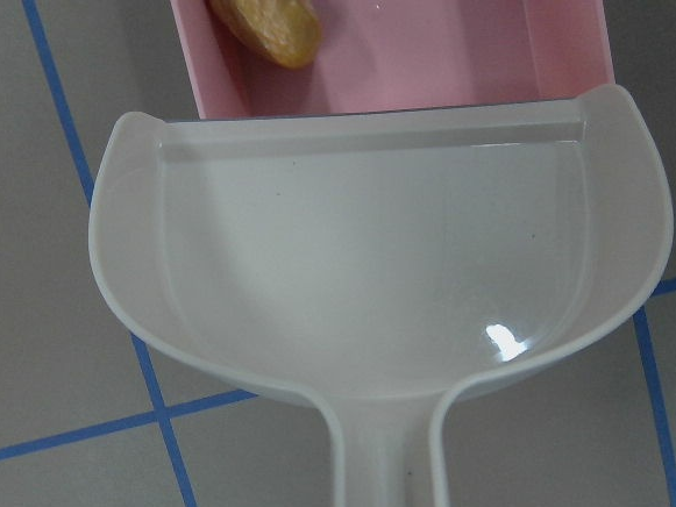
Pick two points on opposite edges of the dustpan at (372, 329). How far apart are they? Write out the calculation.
True size ≈ 14.8 cm
Endpoints: (147, 343), (631, 315)
Size in pixels = √((631 - 147)² + (343 - 315)²) = 485 px
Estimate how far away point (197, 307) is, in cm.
22.2
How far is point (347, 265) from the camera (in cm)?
23.7
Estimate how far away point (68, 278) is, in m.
0.45
